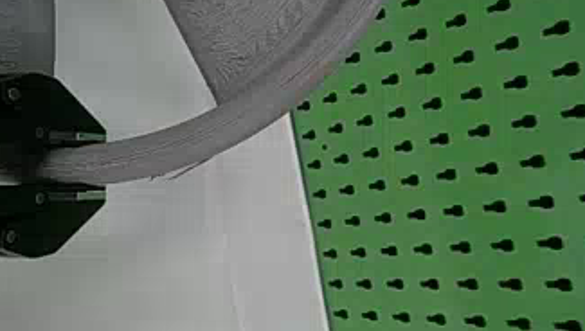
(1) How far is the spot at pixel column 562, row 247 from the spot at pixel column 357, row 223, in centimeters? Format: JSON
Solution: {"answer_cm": 27}
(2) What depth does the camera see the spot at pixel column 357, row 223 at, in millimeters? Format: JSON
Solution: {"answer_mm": 644}
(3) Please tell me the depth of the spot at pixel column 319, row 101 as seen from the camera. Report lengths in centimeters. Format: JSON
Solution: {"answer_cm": 67}
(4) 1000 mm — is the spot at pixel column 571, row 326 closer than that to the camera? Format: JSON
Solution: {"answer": true}
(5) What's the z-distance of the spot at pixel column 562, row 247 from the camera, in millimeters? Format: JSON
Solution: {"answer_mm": 500}
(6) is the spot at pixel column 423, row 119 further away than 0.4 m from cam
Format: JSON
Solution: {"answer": true}
